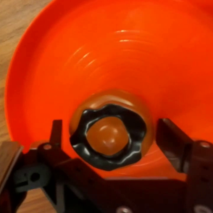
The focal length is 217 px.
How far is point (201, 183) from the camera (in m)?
0.085
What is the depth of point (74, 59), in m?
0.177
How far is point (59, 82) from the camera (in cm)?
18.3
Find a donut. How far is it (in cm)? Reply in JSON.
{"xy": [110, 136], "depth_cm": 15.1}
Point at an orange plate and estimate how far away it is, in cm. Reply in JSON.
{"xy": [43, 88], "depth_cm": 18.6}
